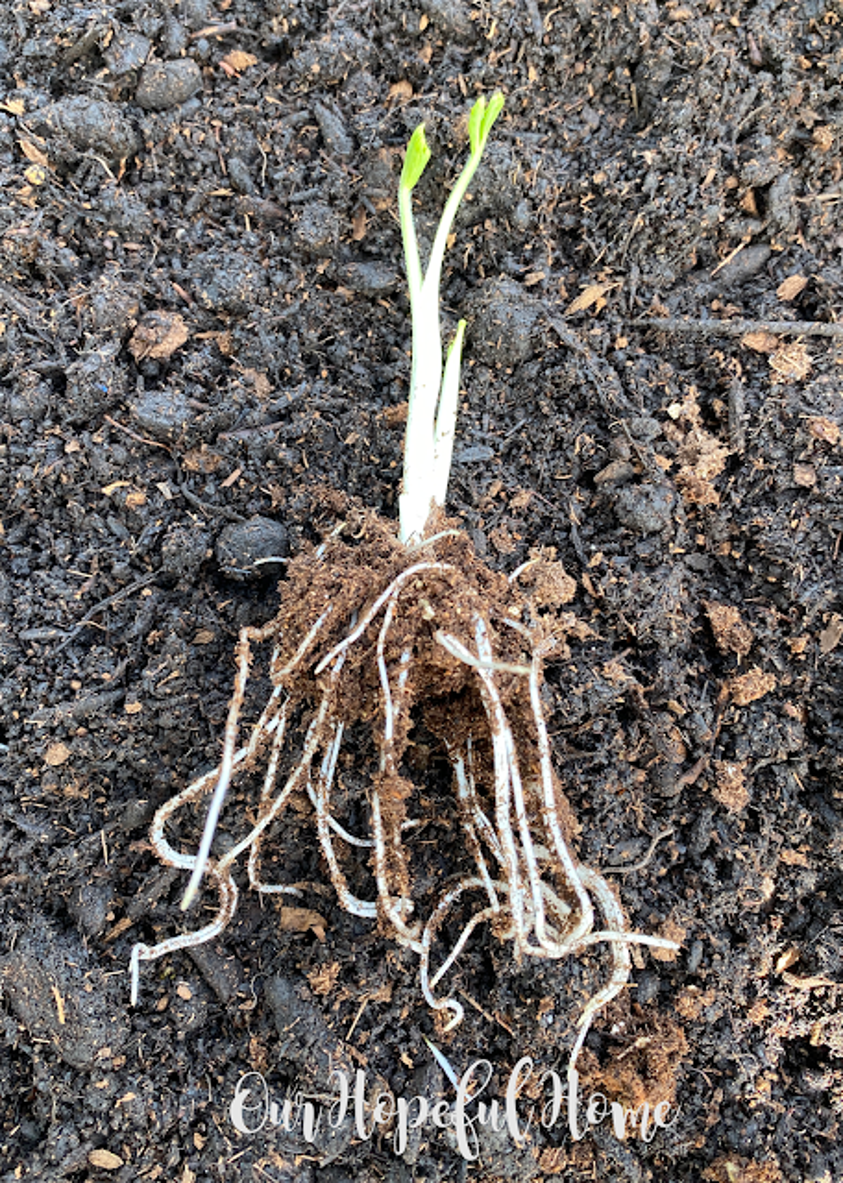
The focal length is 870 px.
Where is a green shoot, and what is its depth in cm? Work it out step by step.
Location: (427, 333)
Edge pixels: (416, 540), (479, 100)
Apparent size = √((479 - 416)² + (540 - 100)²) = 444 px
Real size ≈ 7.3 cm
Distance = focal length · real size / apparent size = 870 · 7.3 / 444 = 14.3 cm
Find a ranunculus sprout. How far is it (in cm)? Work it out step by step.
Location: (398, 679)
Edge pixels: (413, 139), (450, 1019)
Apparent size = √((450 - 413)² + (1019 - 139)²) = 881 px
Real size ≈ 13.7 cm
Distance = focal length · real size / apparent size = 870 · 13.7 / 881 = 13.5 cm
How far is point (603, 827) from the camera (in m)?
0.145
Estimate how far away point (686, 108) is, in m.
0.158
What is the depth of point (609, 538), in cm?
15.4
